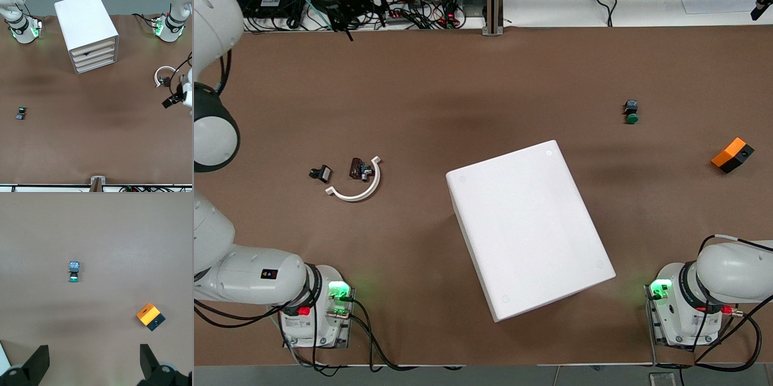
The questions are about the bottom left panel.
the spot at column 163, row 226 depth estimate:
0.587 m
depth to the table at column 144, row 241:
0.598 m
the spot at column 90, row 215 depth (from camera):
0.602 m
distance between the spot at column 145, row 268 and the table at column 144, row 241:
0.104 m
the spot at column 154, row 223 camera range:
0.588 m
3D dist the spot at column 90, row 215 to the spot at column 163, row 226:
0.289 m
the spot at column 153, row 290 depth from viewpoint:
0.615 m
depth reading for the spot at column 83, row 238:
0.613 m
